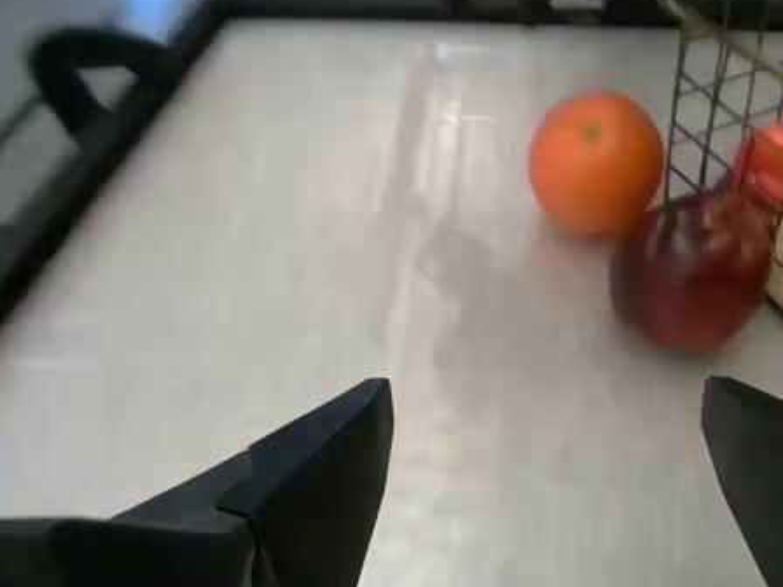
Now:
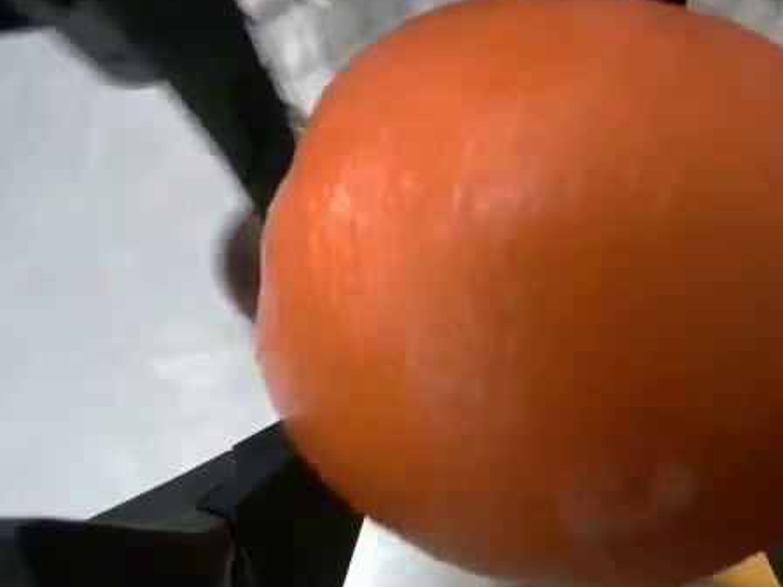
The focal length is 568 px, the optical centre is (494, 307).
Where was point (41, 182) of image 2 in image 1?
[346, 188]
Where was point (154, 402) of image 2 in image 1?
[489, 432]
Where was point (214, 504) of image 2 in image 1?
on the gripper
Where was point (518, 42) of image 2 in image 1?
out of view
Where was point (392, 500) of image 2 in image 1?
moved
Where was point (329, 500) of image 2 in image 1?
on the gripper
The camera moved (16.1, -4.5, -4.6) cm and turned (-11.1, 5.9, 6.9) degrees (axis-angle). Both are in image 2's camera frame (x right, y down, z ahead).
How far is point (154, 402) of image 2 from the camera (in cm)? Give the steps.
In image 1: (489, 432)
Lens distortion: small
Without the rotation = (489, 432) rotated by (11.1, -5.9, -6.9) degrees = (439, 324)
Shift in x = 439 - 154 = 285 px
Pixels from centre = 439 - 494 = -55 px
Depth = (focal length × move right - pixels from centre × move ahead) / shift = (568 × 16.1 - (-55) × (-4.6)) / 285 = (9144.8 - 253) / 285 = 8891.8 / 285 = 31.2 cm
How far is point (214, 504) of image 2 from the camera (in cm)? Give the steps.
In image 1: it moves with the camera, so can't triangulate
Depth ≈ 6.1 cm
